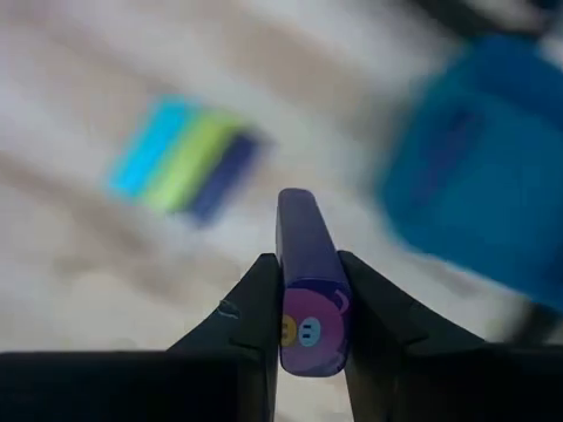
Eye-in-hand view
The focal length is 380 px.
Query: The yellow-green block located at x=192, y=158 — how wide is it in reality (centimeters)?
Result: The yellow-green block located at x=192, y=158: about 3.0 cm.
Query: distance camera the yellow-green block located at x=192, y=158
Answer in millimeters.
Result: The camera is 267 mm from the yellow-green block located at x=192, y=158.
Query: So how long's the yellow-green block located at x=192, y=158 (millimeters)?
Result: It comes to about 83 mm.
